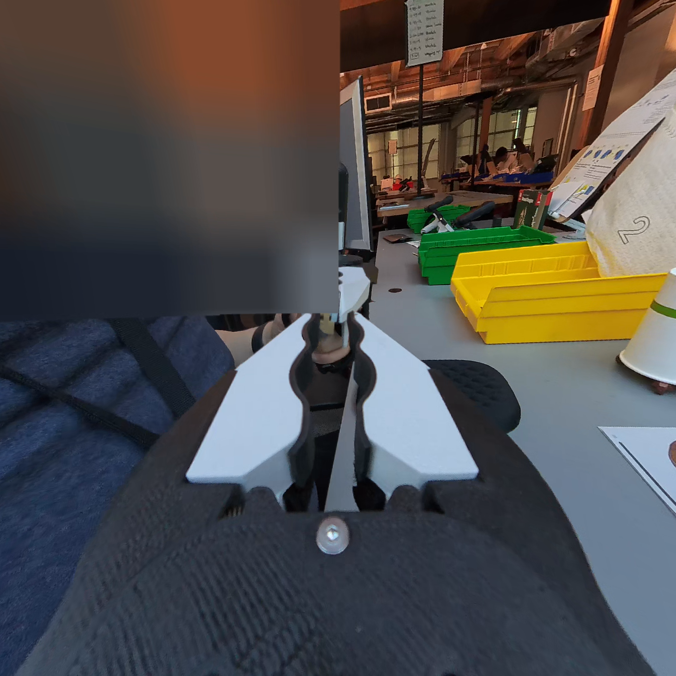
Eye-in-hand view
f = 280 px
Query: Who is nearer to the camera, pixel column 457, row 602 or pixel column 340, row 396?
Result: Pixel column 457, row 602, I think.
Query: Can you estimate how far pixel column 32, row 630 is from pixel column 663, row 432?
Result: It comes to 0.461 m.
Query: So which is further, pixel column 663, row 432 or pixel column 388, row 436?
Result: pixel column 663, row 432
Query: Quick one: depth of pixel column 32, row 630?
Result: Maybe 0.102 m.
Query: Find the depth of pixel column 643, row 383.
Result: Somewhere near 0.336 m.
